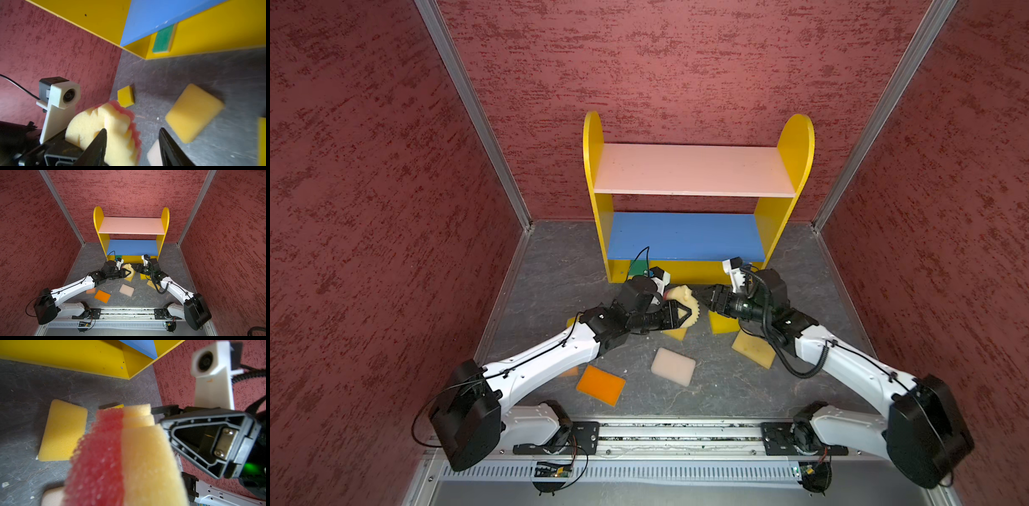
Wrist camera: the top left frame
The gripper is lined up with the green sponge at (x=163, y=39) once it moves 0.116 m to the right and 0.061 m up.
Looking down the gripper's axis, the fingertips are behind the green sponge at (x=163, y=39) by 0.285 m.
